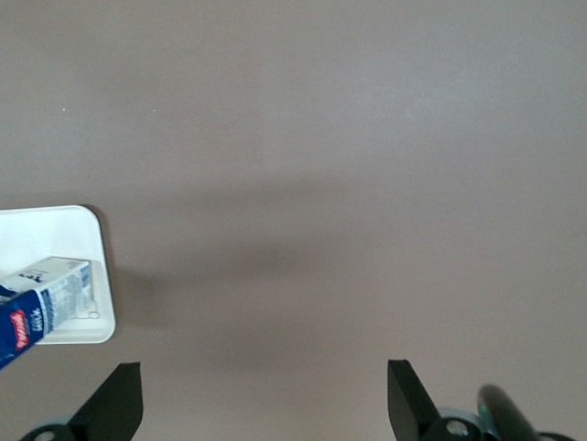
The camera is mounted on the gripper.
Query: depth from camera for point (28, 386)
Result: 69.8cm
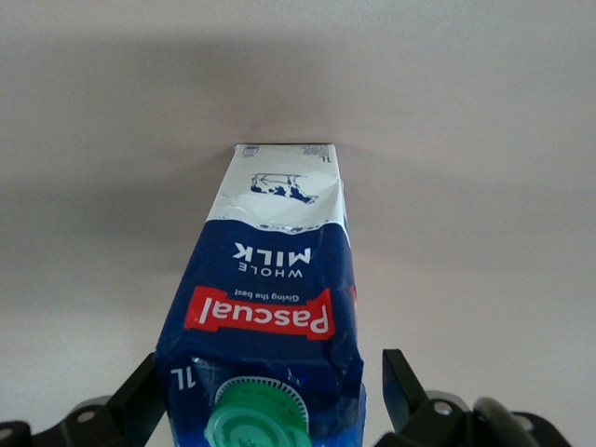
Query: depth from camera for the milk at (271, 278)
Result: 14.7cm
